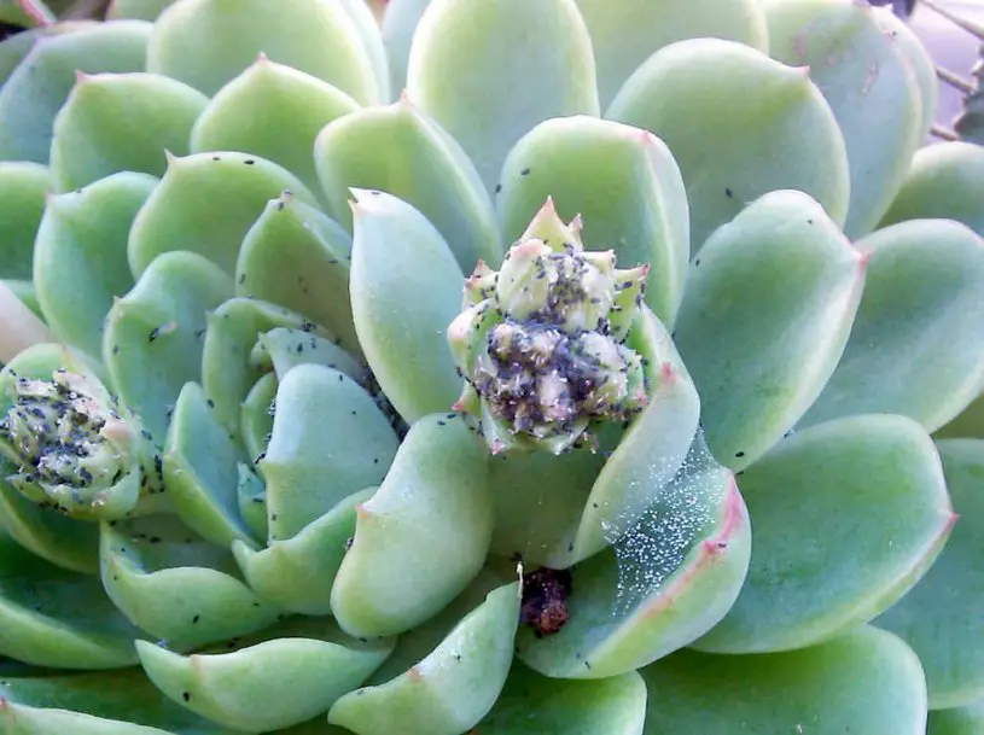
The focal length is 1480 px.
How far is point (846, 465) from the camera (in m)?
0.222
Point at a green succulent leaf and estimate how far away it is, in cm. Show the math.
Position in the image: (766, 321)
Edge pixels: (727, 464), (802, 193)
Size in pixels = sqrt((802 - 727)^2 + (464 - 193)^2) = 281 px
True size ≈ 4.2 cm
Depth = focal length * true size / size in pixels = 1480 * 4.2 / 281 = 22.1 cm
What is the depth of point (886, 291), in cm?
24.1
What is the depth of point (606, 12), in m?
0.254
